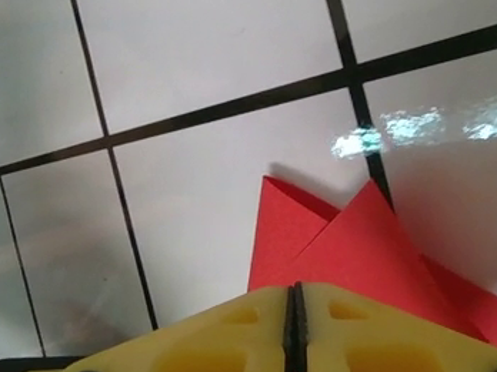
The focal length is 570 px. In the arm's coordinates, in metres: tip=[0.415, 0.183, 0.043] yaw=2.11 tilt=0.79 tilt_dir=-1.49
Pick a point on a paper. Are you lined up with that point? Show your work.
Paper: pixel (370, 250)
Going straight down, the gripper lands at: (386, 261)
Offset right in the image: about -0.004 m
Offset up in the image: about 0.001 m
Image right, in the arm's axes = (cos(yaw), sin(yaw)) = (cos(2.11), sin(2.11)) = (-0.513, 0.858)
Image up, in the arm's axes = (-sin(yaw), cos(yaw)) = (-0.858, -0.513)
Move = offset right * image right + offset up * image up = -0.004 * (-0.513, 0.858) + 0.001 * (-0.858, -0.513) = (0.001, -0.004) m
Goal = tip + move = (0.415, 0.183) + (0.001, -0.004) = (0.416, 0.179) m
Length of the move = sqrt(0.001^2 + (-0.004)^2) = 0.004 m
Lined up (within 0.02 m)? 0.004 < 0.02, so yes
